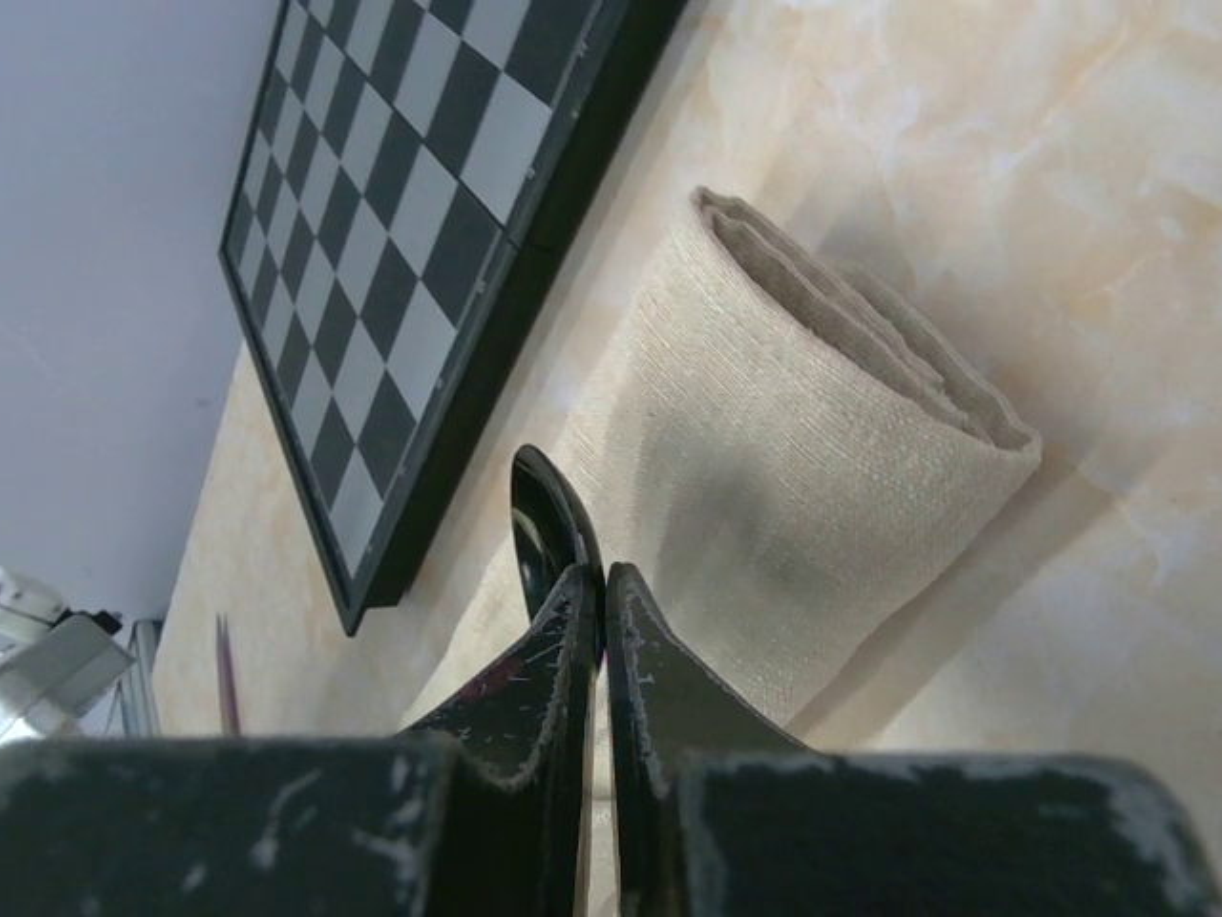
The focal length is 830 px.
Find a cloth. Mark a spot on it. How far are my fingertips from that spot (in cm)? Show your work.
Where the fingertips would meet: pixel (604, 578), depth ≈ 14.9 cm
Cloth: pixel (791, 453), depth ≈ 13.8 cm
Forward = object depth - fingertip depth = 13.8 - 14.9 = -1.1 cm
Right of the fingertips ≈ 3.1 cm
Down from the fingertips ≈ -2.2 cm
Distance = √(forward² + right² + down²) = √((-1.1)² + 3.1² + (-2.2)²) = 4.0 cm
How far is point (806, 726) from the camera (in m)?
0.17
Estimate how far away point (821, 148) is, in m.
0.18
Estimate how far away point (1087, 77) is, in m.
0.14
